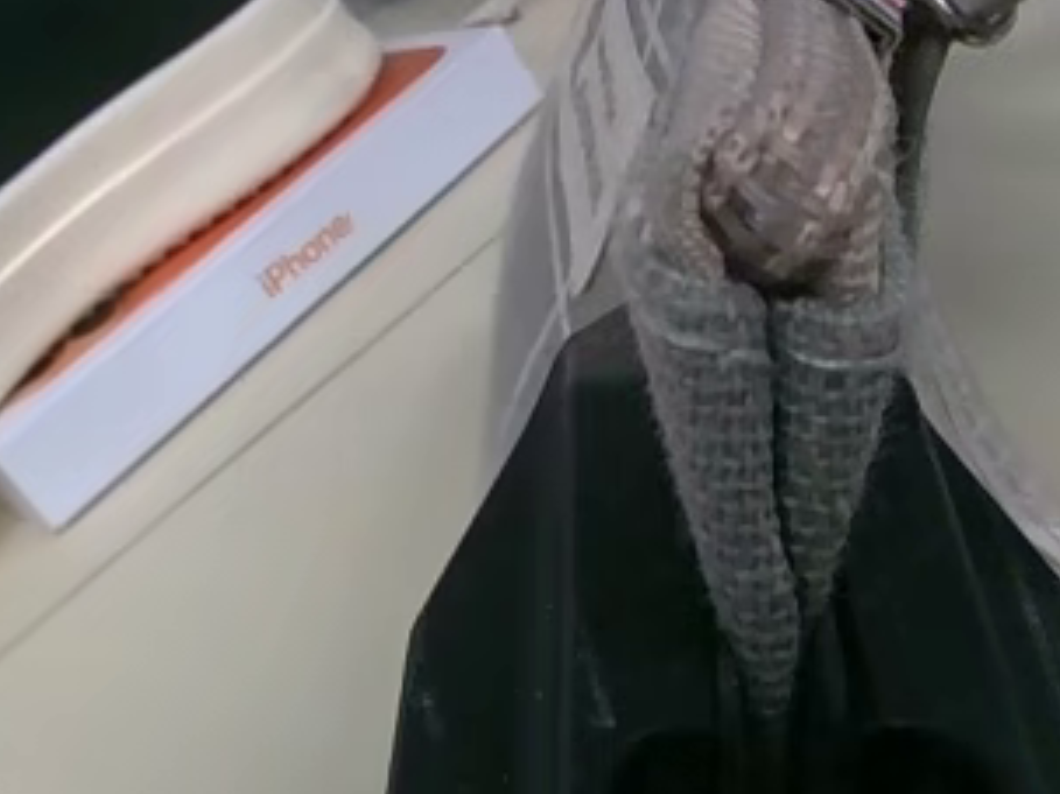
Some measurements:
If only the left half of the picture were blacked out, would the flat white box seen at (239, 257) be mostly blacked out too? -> Yes
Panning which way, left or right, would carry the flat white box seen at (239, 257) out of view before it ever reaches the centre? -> Right
